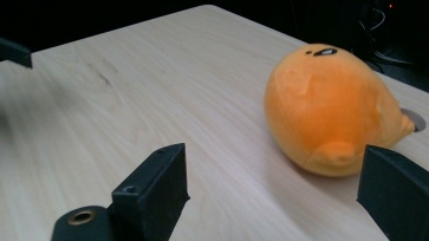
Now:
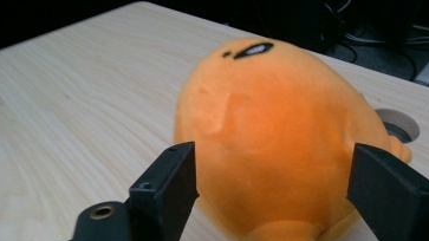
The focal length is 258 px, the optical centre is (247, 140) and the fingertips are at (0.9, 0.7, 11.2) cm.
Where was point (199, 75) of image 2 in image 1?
[289, 62]
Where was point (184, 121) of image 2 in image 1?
[279, 88]
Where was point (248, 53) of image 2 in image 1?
[322, 53]
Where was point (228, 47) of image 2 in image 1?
[309, 48]
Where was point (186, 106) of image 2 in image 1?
[280, 80]
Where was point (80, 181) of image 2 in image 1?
[183, 127]
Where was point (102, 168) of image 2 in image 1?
[197, 121]
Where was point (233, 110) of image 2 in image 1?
[314, 83]
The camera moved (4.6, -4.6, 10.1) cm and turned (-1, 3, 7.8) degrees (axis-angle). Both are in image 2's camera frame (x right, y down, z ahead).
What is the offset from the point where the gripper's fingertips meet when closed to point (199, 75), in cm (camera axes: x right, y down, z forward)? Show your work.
In image 1: (289, 62)
Lens distortion: small
Corrected for the turn = (289, 62) rotated by (1, -3, -7.8) degrees = (264, 53)
Shift in x = 264 - 199 = 65 px
Pixels from centre = 264 - 247 = 17 px
Depth = (focal length · move right - pixels from centre · move ahead) / shift = (258 · 4.6 - 17 · 10.1) / 65 = (1186.8 - 171.7) / 65 = 1015.1 / 65 = 15.6 cm
Right of the camera = (x - centre x) · depth / focal length = (199 - 247) · 15.6 / 258 = -2.9 cm
Down from the camera = (y - centre y) · depth / focal length = (75 - 140) · 15.6 / 258 = -3.9 cm
From the fingertips = (right, down, depth) - fingertips = (-2.9, -3.9, 15.6) - (0.9, 0.7, 11.2) = (-3.8, -4.6, 4.4) cm
Between the fingers? no
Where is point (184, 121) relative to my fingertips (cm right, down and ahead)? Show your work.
In image 1: (279, 88)
Lens distortion: small
Corrected for the turn = (279, 88) rotated by (1, -3, -7.8) degrees = (258, 81)
Shift in x = 258 - 184 = 74 px
Pixels from centre = 258 - 247 = 11 px
Depth = (focal length · move right - pixels from centre · move ahead) / shift = (258 · 4.6 - 11 · 10.1) / 74 = (1186.8 - 111.1) / 74 = 1075.7 / 74 = 14.5 cm
Right of the camera = (x - centre x) · depth / focal length = (184 - 247) · 14.5 / 258 = -3.5 cm
Down from the camera = (y - centre y) · depth / focal length = (121 - 140) · 14.5 / 258 = -1.1 cm
From the fingertips = (right, down, depth) - fingertips = (-3.5, -1.1, 14.5) - (0.9, 0.7, 11.2) = (-4.4, -1.8, 3.3) cm
Between the fingers? no
